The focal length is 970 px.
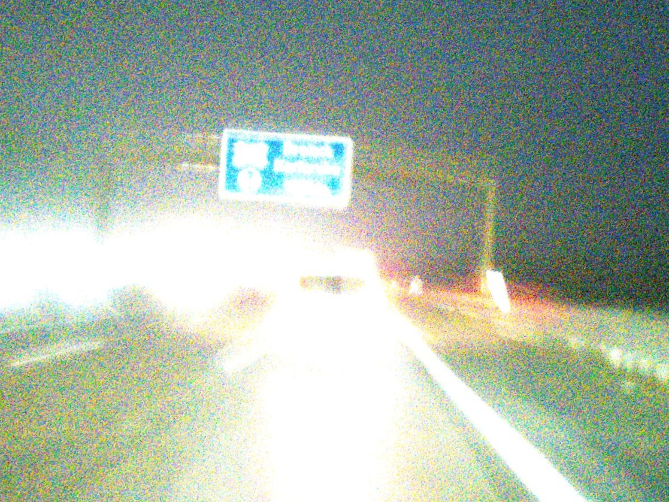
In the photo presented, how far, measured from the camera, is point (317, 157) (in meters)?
46.2

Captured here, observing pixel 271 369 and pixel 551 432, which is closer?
pixel 551 432

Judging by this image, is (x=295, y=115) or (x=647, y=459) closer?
(x=647, y=459)

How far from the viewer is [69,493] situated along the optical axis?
22.9ft

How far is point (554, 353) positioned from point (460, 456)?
1346 cm

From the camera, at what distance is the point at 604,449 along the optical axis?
8995 millimetres

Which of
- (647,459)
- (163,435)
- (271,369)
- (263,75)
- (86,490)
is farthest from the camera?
(263,75)

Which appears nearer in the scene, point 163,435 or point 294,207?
point 163,435

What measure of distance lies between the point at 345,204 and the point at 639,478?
38.7m

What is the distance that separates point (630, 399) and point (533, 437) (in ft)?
13.7

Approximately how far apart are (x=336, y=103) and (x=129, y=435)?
37.2 meters

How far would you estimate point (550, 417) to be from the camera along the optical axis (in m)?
11.1

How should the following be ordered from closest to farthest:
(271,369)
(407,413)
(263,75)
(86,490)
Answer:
(86,490) < (407,413) < (271,369) < (263,75)

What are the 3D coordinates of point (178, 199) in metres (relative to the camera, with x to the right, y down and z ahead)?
(-7.32, -2.29, 45.93)

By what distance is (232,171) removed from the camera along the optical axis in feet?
152

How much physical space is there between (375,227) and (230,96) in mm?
8989

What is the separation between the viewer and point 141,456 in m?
8.56

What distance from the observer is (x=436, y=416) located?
36.4 feet

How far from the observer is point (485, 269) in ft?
150

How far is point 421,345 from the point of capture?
23.9 meters

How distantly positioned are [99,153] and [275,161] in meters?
8.34

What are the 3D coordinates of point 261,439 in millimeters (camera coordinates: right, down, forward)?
(-712, 1757, 9479)

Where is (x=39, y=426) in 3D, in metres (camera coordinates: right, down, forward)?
(-2.98, 1.70, 9.94)
